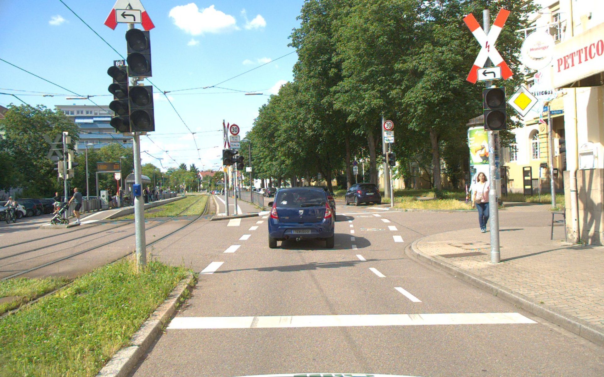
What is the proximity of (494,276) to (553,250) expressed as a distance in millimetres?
2582

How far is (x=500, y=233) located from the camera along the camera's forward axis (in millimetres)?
14170

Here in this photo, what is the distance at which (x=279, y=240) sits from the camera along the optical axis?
13181 millimetres

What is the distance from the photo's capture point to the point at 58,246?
15088 mm

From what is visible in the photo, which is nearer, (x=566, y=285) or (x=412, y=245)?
(x=566, y=285)

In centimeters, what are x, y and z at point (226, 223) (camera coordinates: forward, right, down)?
(2160, -344, 156)

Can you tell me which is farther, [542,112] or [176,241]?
[176,241]

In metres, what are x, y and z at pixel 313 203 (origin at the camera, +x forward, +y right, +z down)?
(12.79, 0.17, 0.43)

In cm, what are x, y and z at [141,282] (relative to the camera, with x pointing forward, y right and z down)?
(783, -256, 143)

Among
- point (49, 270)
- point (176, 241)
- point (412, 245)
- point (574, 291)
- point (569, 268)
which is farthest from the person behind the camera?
point (176, 241)

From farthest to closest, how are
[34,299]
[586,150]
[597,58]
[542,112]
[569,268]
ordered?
[542,112], [586,150], [597,58], [569,268], [34,299]

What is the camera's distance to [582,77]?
30.7ft

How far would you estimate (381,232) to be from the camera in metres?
16.4

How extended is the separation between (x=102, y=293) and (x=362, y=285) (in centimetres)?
388

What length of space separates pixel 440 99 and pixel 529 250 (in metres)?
17.2

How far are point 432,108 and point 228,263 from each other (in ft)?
64.6

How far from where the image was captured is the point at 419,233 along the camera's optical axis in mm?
16107

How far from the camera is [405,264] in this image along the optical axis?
10.2m

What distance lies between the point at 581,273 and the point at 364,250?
215 inches

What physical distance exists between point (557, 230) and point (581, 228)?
3826 mm

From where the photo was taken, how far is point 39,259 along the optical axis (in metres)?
12.0

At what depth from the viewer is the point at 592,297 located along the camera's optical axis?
639 cm

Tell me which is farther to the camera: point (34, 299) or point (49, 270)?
point (49, 270)
